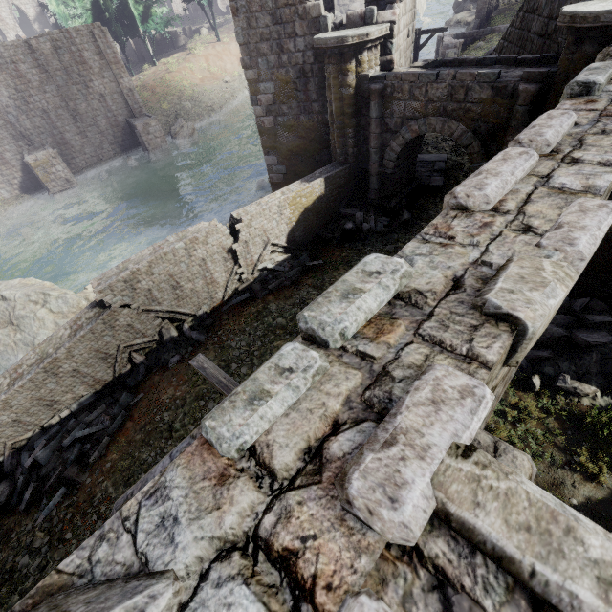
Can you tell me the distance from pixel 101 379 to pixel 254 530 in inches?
454

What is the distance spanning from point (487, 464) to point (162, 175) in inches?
1335

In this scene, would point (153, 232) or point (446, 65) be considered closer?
point (446, 65)

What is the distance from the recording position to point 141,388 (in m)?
10.0

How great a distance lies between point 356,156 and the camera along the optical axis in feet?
40.1

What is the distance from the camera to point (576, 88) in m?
3.05

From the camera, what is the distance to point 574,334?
760 centimetres

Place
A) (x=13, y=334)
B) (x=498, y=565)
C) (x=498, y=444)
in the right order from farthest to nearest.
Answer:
(x=13, y=334) > (x=498, y=444) > (x=498, y=565)

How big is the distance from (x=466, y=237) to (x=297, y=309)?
9.00m

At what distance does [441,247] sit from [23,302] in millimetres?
18837

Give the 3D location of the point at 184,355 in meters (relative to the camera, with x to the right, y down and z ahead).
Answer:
(-4.16, 1.68, 10.44)

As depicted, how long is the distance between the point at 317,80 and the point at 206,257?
325 inches

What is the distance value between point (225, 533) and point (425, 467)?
2.11 feet

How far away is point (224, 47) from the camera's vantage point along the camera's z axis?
42688mm

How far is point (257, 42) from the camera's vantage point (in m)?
11.7

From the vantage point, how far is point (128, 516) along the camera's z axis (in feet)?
3.35

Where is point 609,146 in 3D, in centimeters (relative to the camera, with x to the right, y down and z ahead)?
(223, -117, 225)

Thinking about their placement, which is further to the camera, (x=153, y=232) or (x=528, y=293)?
(x=153, y=232)

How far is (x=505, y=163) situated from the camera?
6.99 feet

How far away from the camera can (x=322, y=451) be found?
108 cm

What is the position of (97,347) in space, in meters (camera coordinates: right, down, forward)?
(-6.52, 1.30, 9.55)

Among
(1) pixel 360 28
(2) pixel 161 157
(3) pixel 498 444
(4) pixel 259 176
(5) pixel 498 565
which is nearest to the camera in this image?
(5) pixel 498 565

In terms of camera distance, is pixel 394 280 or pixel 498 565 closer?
pixel 498 565
